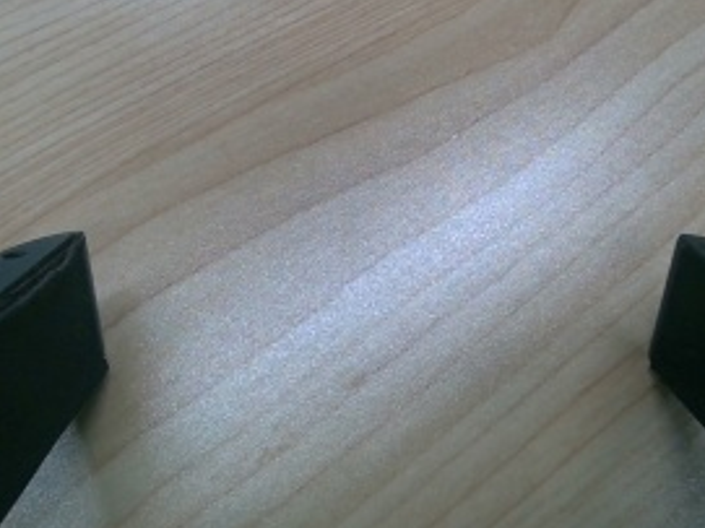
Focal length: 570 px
[request] Of the spot at (394, 175) and the spot at (79, 466), which one is farther from the camera?
1: the spot at (394, 175) 2: the spot at (79, 466)
[reply] 1: the spot at (394, 175)
[request] What's the distance from my viewpoint to the spot at (355, 123)?
1: 115 millimeters 2: 68 millimeters
[reply] 1: 115 millimeters
[request] Check whether the distance from the camera to the spot at (625, 126) exceeds 190 millimeters.
1: No 2: Yes
[reply] 1: No
[request] Estimate the distance from the camera to the spot at (329, 196).
1: 43 millimeters 2: 68 millimeters 3: 108 millimeters 4: 27 millimeters
[reply] 3: 108 millimeters
[request] What depth does the camera see the spot at (370, 347) at?
1: 97 millimeters 2: 44 millimeters
[reply] 1: 97 millimeters
[request] depth of the spot at (662, 131)
1: 117 millimeters 2: 68 millimeters
[reply] 1: 117 millimeters
